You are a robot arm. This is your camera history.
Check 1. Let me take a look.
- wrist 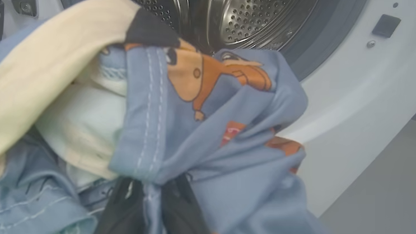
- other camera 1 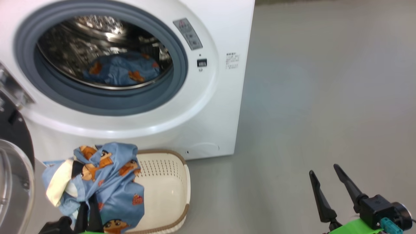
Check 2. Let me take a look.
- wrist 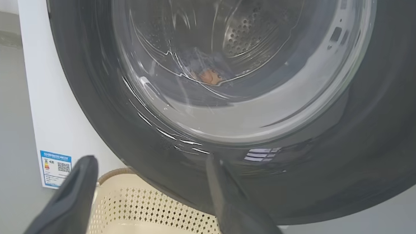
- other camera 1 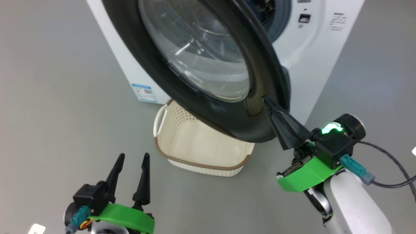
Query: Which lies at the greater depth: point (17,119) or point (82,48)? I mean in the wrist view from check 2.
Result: Point (17,119).
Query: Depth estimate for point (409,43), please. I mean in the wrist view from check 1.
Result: ~31.9cm.
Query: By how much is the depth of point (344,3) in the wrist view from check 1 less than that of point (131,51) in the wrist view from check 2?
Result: 11.5cm.
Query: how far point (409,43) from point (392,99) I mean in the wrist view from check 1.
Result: ~6.6cm.
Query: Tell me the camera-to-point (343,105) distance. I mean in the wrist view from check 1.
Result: ~36.7cm.
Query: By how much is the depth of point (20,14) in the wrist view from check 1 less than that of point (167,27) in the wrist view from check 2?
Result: 14.6cm.
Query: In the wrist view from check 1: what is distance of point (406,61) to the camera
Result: ~32.5cm.
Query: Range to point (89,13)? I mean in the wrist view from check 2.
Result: ~34.6cm.
